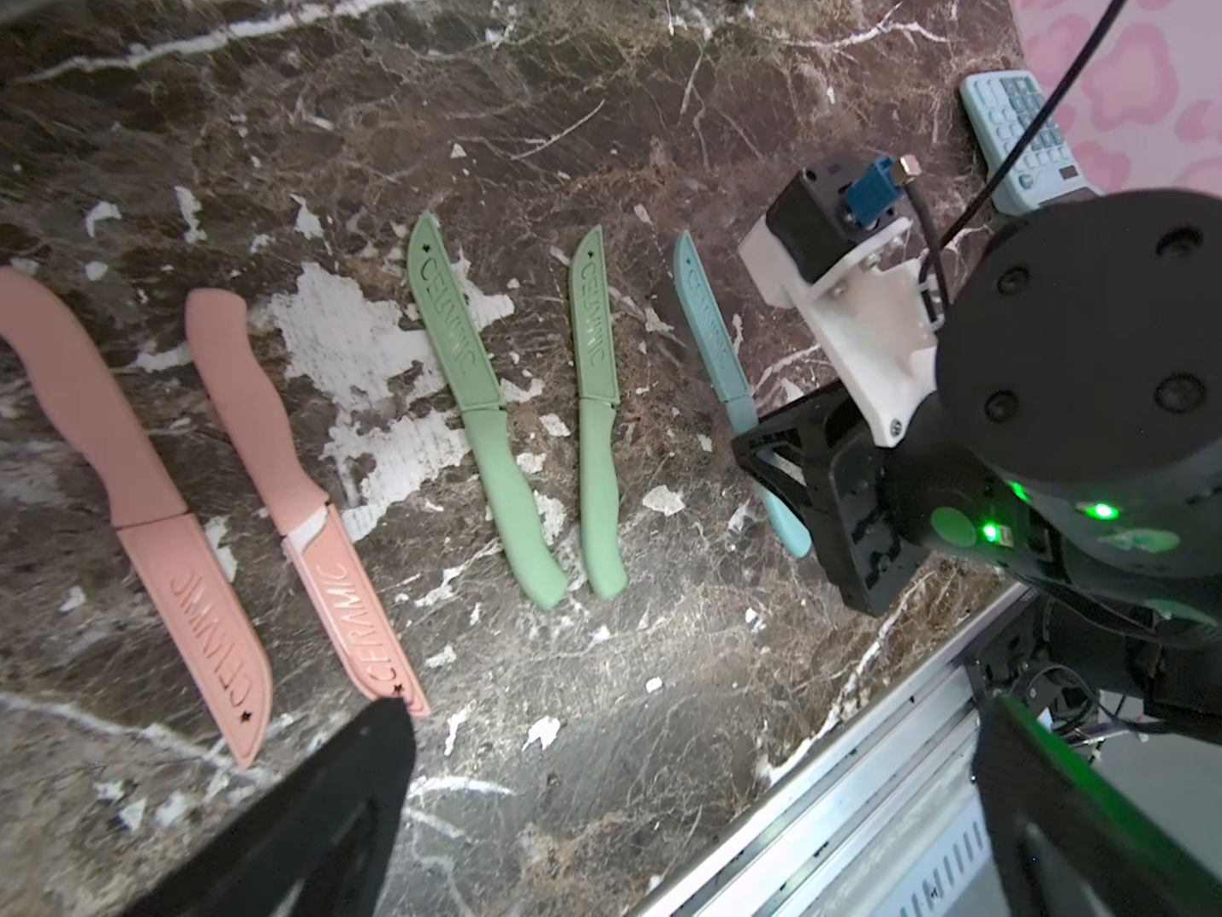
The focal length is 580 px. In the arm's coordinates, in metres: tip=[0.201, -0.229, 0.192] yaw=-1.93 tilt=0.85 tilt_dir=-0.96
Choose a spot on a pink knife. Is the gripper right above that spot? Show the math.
Pink knife: at (80, 397)
Going straight down, the gripper lands at: (462, 605)
Error right in the picture: about -0.124 m
Error up in the picture: about 0.070 m
Picture right, in the arm's axes = (cos(yaw), sin(yaw)) = (cos(-1.93), sin(-1.93)) = (-0.352, -0.936)
Picture up, in the arm's axes = (-sin(yaw), cos(yaw)) = (0.936, -0.352)
Move = error right * picture right + error up * picture up = -0.124 * (-0.352, -0.936) + 0.070 * (0.936, -0.352) = (0.109, 0.091) m
New position = tip + move = (0.201, -0.229) + (0.109, 0.091) = (0.310, -0.138) m
Distance to move = sqrt(0.109^2 + 0.091^2) = 0.142 m
Lined up (within 0.02 m)? 0.142 >= 0.02, so no
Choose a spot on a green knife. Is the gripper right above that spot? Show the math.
Green knife: at (440, 301)
Going straight down, the gripper lands at: (462, 605)
Error right in the picture: about -0.019 m
Error up in the picture: about 0.120 m
Picture right, in the arm's axes = (cos(yaw), sin(yaw)) = (cos(-1.93), sin(-1.93)) = (-0.352, -0.936)
Picture up, in the arm's axes = (-sin(yaw), cos(yaw)) = (0.936, -0.352)
Move = error right * picture right + error up * picture up = -0.019 * (-0.352, -0.936) + 0.120 * (0.936, -0.352) = (0.119, -0.024) m
New position = tip + move = (0.201, -0.229) + (0.119, -0.024) = (0.320, -0.253) m
Distance to move = sqrt(0.119^2 + (-0.024)^2) = 0.121 m
Lined up (within 0.02 m)? 0.121 >= 0.02, so no
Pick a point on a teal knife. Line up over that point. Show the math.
Teal knife: at (697, 298)
Going straight down, the gripper lands at: (462, 605)
Error right in the picture: about 0.111 m
Error up in the picture: about 0.146 m
Picture right, in the arm's axes = (cos(yaw), sin(yaw)) = (cos(-1.93), sin(-1.93)) = (-0.352, -0.936)
Picture up, in the arm's axes = (-sin(yaw), cos(yaw)) = (0.936, -0.352)
Move = error right * picture right + error up * picture up = 0.111 * (-0.352, -0.936) + 0.146 * (0.936, -0.352) = (0.098, -0.155) m
New position = tip + move = (0.201, -0.229) + (0.098, -0.155) = (0.299, -0.384) m
Distance to move = sqrt(0.098^2 + (-0.155)^2) = 0.183 m
Lined up already (within 0.02 m)? 0.183 >= 0.02, so no
